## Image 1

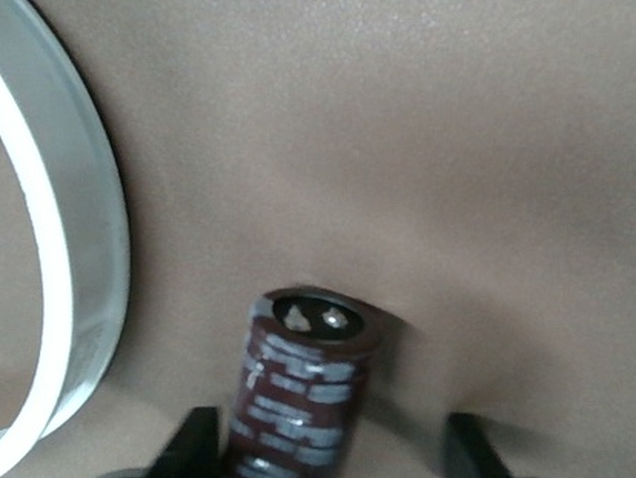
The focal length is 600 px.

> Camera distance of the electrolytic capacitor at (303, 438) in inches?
approx. 5.1 inches
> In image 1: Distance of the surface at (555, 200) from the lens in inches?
approx. 4.9 inches
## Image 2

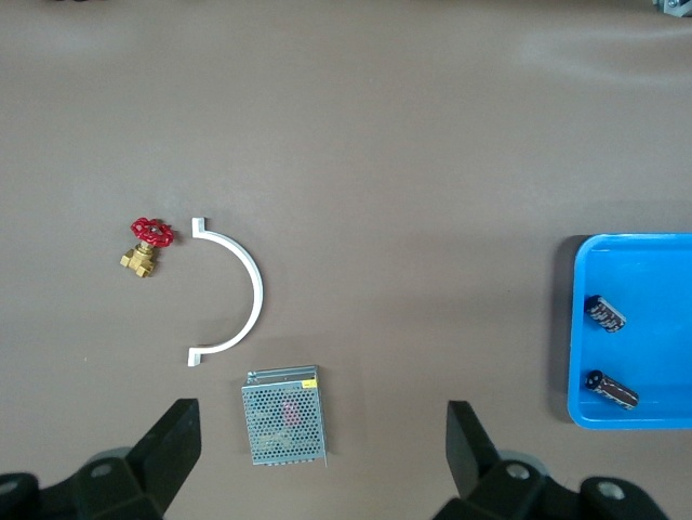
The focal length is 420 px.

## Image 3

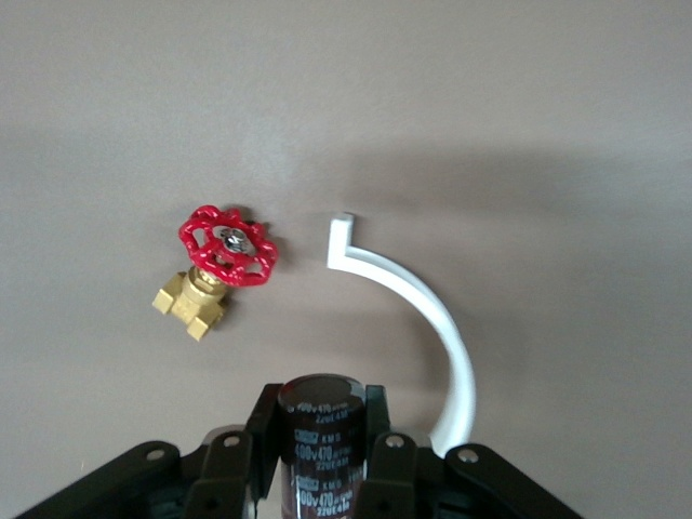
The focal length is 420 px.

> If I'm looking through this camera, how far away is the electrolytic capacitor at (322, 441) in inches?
approx. 5.0 inches
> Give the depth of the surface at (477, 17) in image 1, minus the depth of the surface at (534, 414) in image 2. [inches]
-18.6 inches
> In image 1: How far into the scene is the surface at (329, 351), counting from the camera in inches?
approx. 4.9 inches
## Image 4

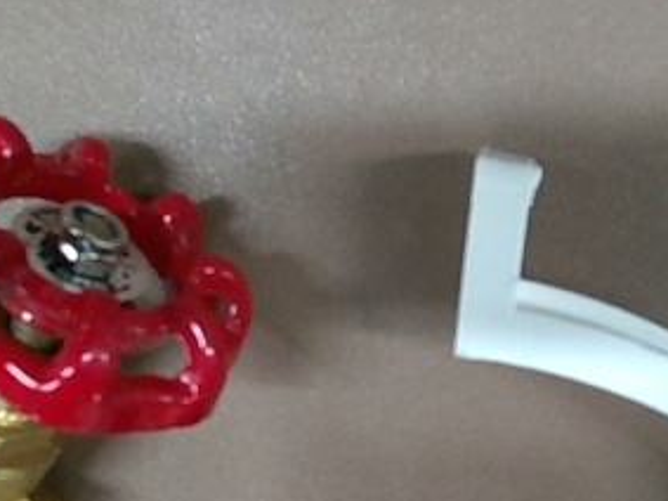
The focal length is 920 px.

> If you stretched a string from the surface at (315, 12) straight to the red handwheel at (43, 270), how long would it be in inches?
approx. 2.3 inches
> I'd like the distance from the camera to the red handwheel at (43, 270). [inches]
approx. 4.5 inches
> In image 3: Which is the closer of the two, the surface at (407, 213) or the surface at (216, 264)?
the surface at (216, 264)
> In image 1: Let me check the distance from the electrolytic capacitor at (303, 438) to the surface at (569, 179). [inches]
approx. 3.1 inches
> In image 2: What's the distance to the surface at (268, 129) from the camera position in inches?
approx. 21.6 inches
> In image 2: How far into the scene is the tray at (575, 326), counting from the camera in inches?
approx. 21.6 inches
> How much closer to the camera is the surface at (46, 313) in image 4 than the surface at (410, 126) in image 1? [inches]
1.0 inches
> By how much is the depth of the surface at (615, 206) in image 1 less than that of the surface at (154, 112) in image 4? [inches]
1.0 inches
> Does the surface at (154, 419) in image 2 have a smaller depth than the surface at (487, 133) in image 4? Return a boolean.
false
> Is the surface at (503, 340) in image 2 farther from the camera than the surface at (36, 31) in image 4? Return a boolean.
true
